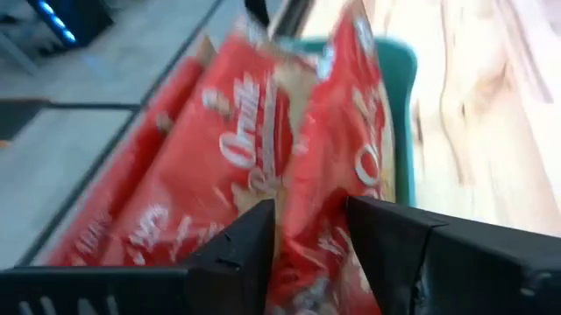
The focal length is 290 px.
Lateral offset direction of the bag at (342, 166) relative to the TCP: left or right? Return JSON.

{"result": "right"}

